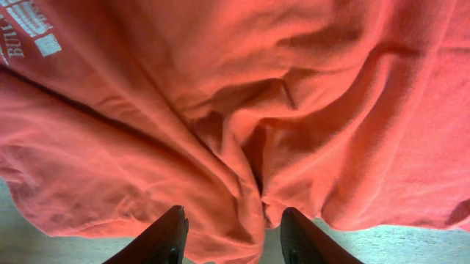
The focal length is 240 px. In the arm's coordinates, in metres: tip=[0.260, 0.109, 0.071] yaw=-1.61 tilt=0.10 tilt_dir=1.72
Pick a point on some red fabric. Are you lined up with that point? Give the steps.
Red fabric: pixel (237, 109)
Spot straight below the gripper: (245, 132)
Gap right in the image ≈ -0.005 m
Gap up in the image ≈ 0.017 m
Image right, in the arm's axes = (cos(yaw), sin(yaw)) = (cos(-1.61), sin(-1.61)) = (-0.039, -0.999)
Image up, in the arm's axes = (-sin(yaw), cos(yaw)) = (0.999, -0.039)
Move = gap right · image right + gap up · image up = -0.005 · (-0.039, -0.999) + 0.017 · (0.999, -0.039) = (0.017, 0.004) m
New position = tip + move = (0.260, 0.109) + (0.017, 0.004) = (0.277, 0.113) m
Distance to move = √(0.017² + 0.004²) = 0.017 m
Lined up (within 0.02 m)? 0.017 < 0.02, so yes
